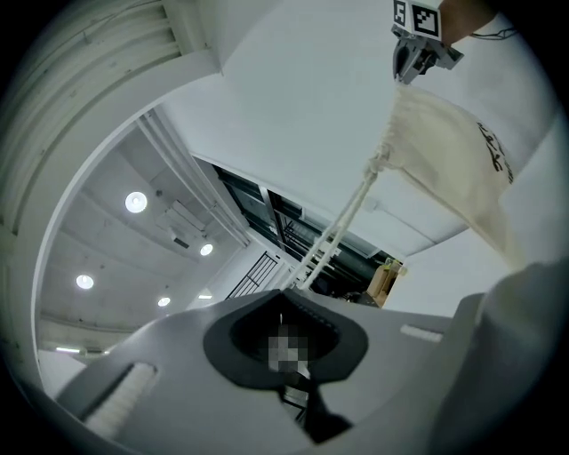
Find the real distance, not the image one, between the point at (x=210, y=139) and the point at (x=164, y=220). 3.90 m
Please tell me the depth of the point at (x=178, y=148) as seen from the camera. 2.77 m
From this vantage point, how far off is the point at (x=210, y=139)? 1.61 m
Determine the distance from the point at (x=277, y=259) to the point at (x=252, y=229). 1.92 m
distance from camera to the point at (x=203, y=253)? 5.36 m
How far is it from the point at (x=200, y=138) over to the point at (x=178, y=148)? 1.80 m
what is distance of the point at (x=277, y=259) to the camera 6.35 m
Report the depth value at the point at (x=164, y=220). 3.81 m
